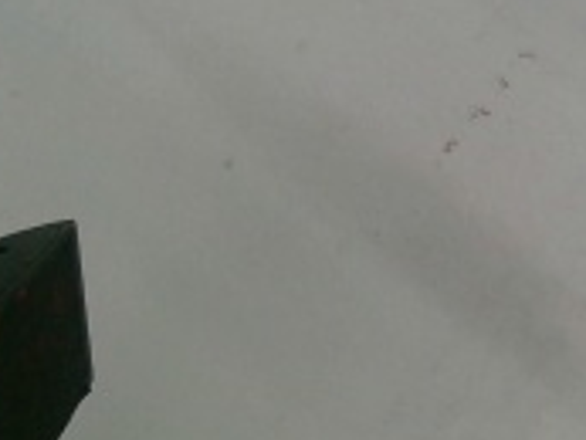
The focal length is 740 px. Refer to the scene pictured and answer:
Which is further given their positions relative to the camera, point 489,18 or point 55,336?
point 489,18

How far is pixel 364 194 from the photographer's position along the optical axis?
0.628 feet

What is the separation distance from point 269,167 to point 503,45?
2.65 inches

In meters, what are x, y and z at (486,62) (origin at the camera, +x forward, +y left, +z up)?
(0.184, -0.049, 0.040)

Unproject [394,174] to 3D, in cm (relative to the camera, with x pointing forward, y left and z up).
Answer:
(19.0, -2.7, 1.2)

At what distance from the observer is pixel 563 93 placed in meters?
0.183

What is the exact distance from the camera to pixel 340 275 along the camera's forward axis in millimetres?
195

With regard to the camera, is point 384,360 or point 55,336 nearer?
point 55,336

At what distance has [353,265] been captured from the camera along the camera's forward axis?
0.194m

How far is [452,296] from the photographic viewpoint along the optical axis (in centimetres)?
19.3

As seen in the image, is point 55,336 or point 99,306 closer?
point 55,336

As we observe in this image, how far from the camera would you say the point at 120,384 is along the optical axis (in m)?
0.204

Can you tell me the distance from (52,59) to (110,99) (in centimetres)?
1.8

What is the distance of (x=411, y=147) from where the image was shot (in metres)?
0.189

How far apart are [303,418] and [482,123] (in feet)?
0.302

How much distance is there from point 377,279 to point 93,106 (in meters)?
0.087

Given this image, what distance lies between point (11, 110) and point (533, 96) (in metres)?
0.135

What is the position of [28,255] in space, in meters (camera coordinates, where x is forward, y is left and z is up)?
(0.087, 0.030, -0.004)

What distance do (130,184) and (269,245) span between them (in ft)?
0.131

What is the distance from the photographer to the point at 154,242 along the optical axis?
0.198 m

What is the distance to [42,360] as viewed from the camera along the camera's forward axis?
0.088m
